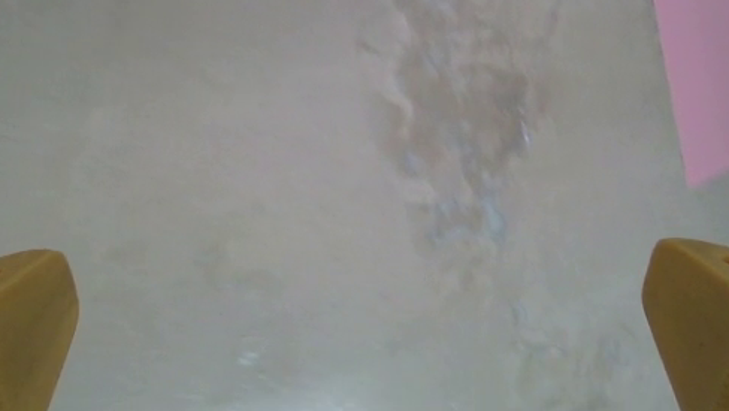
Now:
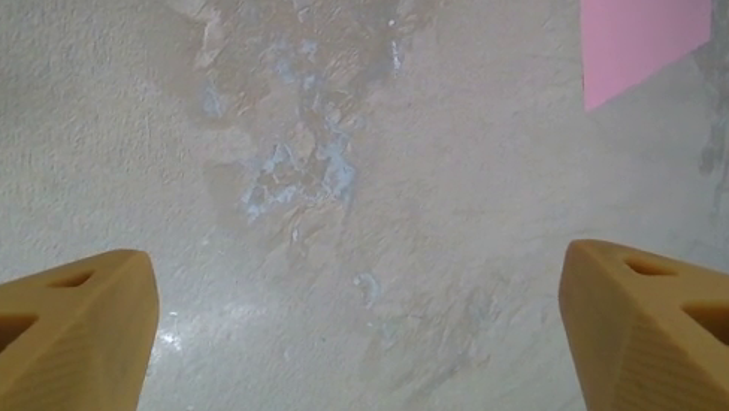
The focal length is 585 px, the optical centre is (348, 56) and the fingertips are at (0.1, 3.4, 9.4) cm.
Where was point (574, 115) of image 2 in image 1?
[678, 190]
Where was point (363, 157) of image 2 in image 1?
[508, 209]
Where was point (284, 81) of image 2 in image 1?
[452, 149]
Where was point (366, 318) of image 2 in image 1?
[518, 341]
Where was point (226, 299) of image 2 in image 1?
[419, 304]
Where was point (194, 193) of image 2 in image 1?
[401, 224]
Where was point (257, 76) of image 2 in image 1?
[436, 145]
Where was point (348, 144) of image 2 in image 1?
[497, 198]
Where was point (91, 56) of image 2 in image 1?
[342, 128]
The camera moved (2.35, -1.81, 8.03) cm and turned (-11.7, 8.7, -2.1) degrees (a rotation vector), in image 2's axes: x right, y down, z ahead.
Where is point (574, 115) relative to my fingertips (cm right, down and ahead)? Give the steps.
In image 1: (678, 190)
Lens distortion: small
Without the rotation = (678, 190) rotated by (11.7, -8.7, 2.1) degrees = (560, 73)
Shift in y = 73 - 115 = -42 px
Pixels from centre = 73 - 56 = 17 px
Depth = (focal length * move down - pixels from centre * move ahead) / shift = (585 * (-1.81) - 17 * 8.03) / (-42) = (-1058.85 - 136.51) / (-42) = -1195.36 / (-42) = 28.5 cm
Right of the camera = (x - centre x) * depth / focal length = (574 - 348) * 28.5 / 585 = 11.0 cm
Down from the camera = (y - centre y) * depth / focal length = (115 - 56) * 28.5 / 585 = 2.9 cm
Offset = (right, down, depth) - fingertips = (11.0, 2.9, 28.5) - (0.1, 3.4, 9.4) = (10.9, -0.5, 19.1) cm
Between the fingers? no
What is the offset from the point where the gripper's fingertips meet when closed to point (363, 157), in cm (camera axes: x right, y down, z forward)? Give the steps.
In image 1: (508, 209)
Lens distortion: small
Without the rotation = (508, 209) rotated by (11.7, -8.7, 2.1) degrees = (409, 87)
Shift in y = 87 - 157 = -70 px
Pixels from centre = 87 - 56 = 31 px
Depth = (focal length * move down - pixels from centre * move ahead) / shift = (585 * (-1.81) - 31 * 8.03) / (-70) = (-1058.85 - 248.93) / (-70) = -1307.78 / (-70) = 18.7 cm
Right of the camera = (x - centre x) * depth / focal length = (363 - 348) * 18.7 / 585 = 0.5 cm
Down from the camera = (y - centre y) * depth / focal length = (157 - 56) * 18.7 / 585 = 3.2 cm
Offset = (right, down, depth) - fingertips = (0.5, 3.2, 18.7) - (0.1, 3.4, 9.4) = (0.4, -0.2, 9.3) cm
Between the fingers? no
